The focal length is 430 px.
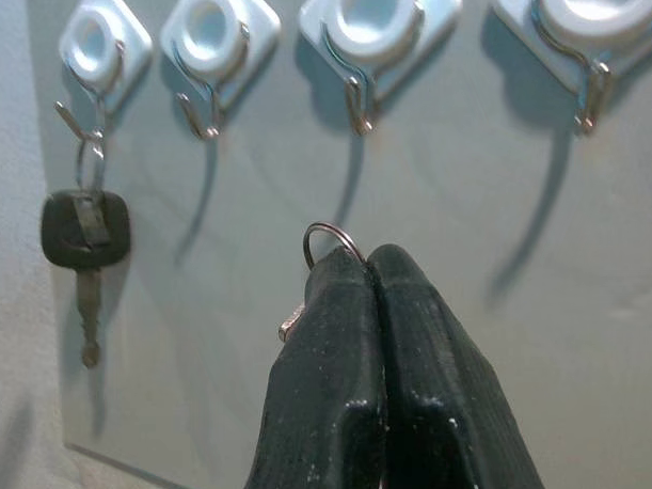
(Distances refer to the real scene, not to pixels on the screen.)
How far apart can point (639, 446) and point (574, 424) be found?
16mm

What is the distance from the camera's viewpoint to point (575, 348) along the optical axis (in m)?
0.128

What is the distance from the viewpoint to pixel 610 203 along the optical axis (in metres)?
0.120

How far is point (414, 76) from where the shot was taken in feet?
0.447

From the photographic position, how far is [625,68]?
0.114m

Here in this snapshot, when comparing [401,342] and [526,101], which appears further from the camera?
[526,101]

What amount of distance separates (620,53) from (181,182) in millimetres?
156

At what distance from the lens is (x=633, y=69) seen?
0.113 m

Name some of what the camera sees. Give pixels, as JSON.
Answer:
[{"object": "small key ring", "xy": [329, 240]}]

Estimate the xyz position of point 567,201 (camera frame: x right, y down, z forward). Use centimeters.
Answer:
(7.0, -1.3, 12.5)

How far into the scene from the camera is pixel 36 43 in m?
0.213

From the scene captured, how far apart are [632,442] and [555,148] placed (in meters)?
0.087

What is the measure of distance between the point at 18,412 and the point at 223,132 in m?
0.226

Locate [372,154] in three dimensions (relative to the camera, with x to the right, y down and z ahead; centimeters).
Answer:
(1.6, -3.1, 14.7)

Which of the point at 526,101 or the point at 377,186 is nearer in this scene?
the point at 526,101

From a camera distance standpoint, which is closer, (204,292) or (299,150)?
(299,150)

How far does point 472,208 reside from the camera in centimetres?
13.6

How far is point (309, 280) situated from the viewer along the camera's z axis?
87 millimetres
